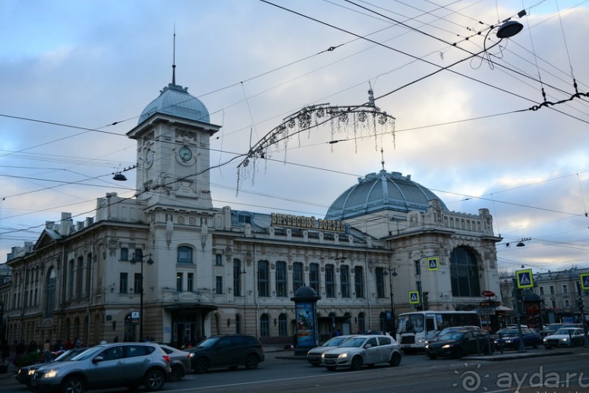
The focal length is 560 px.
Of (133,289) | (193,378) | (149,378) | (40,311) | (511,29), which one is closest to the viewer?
(511,29)

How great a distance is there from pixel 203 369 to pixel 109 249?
22905mm

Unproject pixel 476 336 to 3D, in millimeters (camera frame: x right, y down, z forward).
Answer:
(9670, 7451, 29742)

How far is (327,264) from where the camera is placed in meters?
63.0

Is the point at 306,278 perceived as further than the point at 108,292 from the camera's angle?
Yes

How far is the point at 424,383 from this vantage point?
1690 cm

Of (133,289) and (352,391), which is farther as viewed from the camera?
(133,289)

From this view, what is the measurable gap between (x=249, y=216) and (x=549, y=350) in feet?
117

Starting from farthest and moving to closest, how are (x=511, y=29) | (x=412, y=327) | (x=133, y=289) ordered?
1. (x=133, y=289)
2. (x=412, y=327)
3. (x=511, y=29)

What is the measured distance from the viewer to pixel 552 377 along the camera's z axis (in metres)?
16.7

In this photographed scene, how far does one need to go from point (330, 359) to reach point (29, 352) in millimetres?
20039

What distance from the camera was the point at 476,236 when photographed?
7030 centimetres

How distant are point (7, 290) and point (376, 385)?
75.8m

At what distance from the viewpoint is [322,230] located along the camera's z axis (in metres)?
64.3

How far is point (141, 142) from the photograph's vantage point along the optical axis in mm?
53730

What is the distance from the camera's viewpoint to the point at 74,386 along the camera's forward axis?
17.1 meters

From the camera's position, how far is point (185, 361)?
22979 millimetres

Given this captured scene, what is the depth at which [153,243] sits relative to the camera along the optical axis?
4788cm

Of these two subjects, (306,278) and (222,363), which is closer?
(222,363)

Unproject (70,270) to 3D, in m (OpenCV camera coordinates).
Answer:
(-21.64, 7.14, 53.86)

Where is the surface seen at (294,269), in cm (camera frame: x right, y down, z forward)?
(-4, 790, 6027)

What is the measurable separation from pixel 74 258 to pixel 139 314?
13.5 metres

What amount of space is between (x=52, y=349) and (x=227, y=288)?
1567 cm
